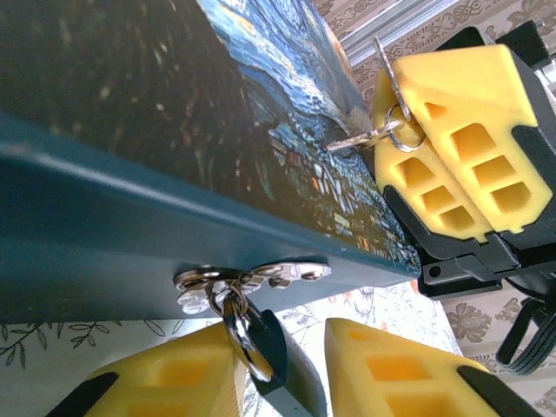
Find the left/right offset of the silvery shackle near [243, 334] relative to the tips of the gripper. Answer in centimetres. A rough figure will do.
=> 1 cm left
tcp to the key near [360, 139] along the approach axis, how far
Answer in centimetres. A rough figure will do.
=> 3 cm
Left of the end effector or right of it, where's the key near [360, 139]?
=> right
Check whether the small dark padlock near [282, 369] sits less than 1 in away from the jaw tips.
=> yes
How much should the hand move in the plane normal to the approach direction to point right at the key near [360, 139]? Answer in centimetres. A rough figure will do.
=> 2 cm right and 5 cm up
